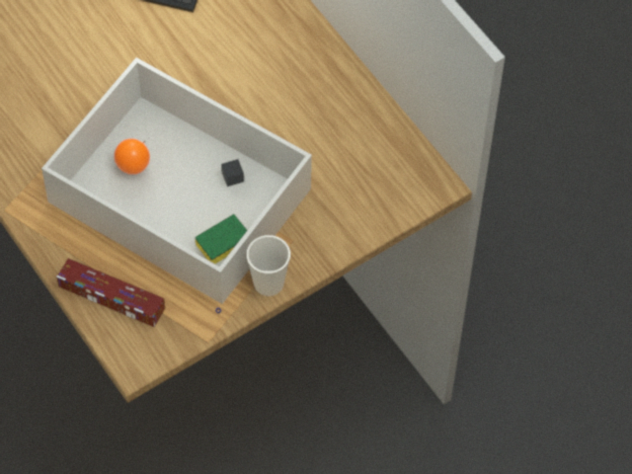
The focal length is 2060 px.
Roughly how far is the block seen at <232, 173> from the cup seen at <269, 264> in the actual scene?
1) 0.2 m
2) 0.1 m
1) 0.2 m
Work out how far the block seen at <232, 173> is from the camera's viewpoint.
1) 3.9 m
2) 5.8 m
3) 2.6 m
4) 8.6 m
1) 3.9 m
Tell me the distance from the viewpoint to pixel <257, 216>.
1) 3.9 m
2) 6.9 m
1) 3.9 m
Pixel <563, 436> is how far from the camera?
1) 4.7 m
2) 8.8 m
1) 4.7 m
